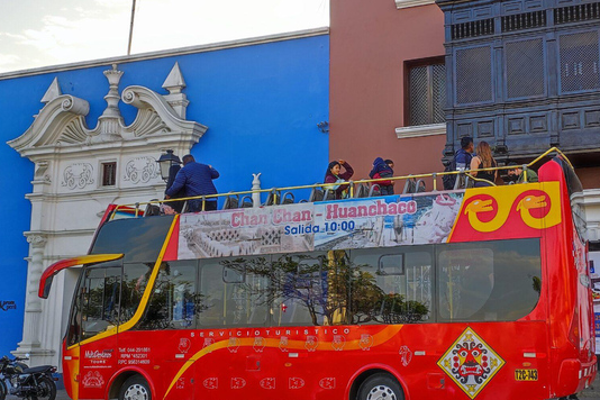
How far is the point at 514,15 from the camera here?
16.3 meters

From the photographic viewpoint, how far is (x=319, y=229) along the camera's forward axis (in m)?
12.2

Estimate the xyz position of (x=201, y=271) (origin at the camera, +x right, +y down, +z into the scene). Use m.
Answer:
(-1.59, 1.16, 13.07)

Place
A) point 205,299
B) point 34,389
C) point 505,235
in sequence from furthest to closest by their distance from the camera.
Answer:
1. point 34,389
2. point 205,299
3. point 505,235

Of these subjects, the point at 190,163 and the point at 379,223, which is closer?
the point at 379,223

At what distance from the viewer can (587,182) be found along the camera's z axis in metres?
16.1

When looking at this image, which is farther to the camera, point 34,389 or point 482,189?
point 34,389

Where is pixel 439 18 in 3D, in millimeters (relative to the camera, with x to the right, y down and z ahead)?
(3165, -4105, 18121)

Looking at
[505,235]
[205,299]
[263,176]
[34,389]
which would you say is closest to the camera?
[505,235]

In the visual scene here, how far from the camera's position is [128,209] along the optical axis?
15.0m

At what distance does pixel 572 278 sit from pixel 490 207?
1435 millimetres

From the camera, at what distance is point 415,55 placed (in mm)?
18283

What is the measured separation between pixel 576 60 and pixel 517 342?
737cm

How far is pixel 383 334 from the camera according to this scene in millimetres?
11429

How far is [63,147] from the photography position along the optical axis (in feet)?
70.3

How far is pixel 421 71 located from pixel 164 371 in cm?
934

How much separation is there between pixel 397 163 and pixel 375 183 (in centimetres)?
538

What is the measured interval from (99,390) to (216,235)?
3418mm

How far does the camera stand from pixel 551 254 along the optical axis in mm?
10419

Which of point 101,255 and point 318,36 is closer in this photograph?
point 101,255

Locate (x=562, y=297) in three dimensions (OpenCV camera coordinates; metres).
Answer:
(3.42, 1.27, 10.36)

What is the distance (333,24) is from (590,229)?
25.3 ft

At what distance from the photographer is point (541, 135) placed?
616 inches
